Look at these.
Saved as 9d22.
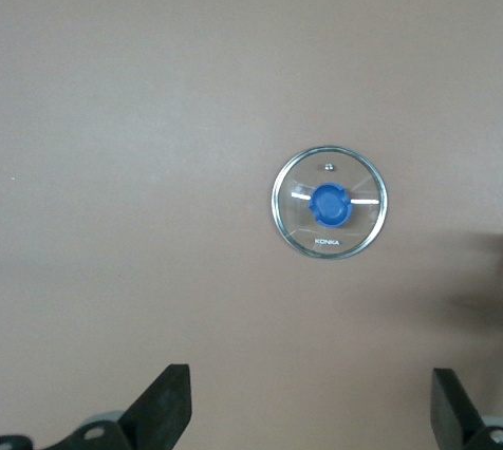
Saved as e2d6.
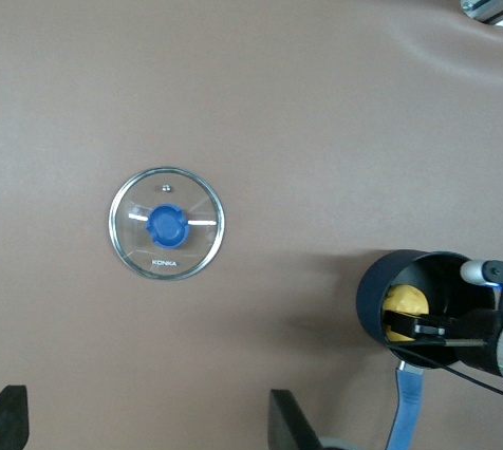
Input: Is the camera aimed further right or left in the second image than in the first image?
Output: right
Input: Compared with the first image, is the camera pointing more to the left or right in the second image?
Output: right
